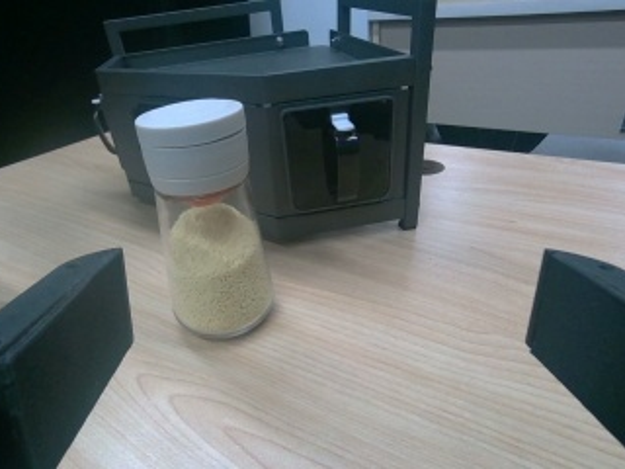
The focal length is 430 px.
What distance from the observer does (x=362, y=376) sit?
0.261 m

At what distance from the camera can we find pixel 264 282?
0.971ft

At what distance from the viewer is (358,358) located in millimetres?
274

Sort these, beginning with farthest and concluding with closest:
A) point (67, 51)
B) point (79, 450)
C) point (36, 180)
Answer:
point (67, 51), point (36, 180), point (79, 450)

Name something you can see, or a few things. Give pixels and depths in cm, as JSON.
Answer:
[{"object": "white-lidded jar", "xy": [208, 221], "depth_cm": 25.5}, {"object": "dark three-sided rack", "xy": [268, 126], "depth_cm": 33.6}]

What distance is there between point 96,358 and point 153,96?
377 mm

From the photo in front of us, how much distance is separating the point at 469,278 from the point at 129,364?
0.859 ft

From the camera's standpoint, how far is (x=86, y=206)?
52.5 centimetres

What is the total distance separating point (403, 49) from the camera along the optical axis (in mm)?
1681

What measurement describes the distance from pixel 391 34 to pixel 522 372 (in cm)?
165.6

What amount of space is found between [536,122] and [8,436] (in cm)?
183.1

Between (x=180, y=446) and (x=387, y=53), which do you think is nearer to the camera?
(x=180, y=446)

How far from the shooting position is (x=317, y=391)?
0.251 metres

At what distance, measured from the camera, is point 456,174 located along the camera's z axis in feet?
1.787

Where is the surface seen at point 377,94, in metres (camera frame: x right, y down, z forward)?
(0.052, -0.112, 0.342)

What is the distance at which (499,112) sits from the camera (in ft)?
5.377

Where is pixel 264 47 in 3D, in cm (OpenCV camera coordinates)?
(-6.4, -24.8, 56.0)

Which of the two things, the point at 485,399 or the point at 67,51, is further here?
the point at 67,51
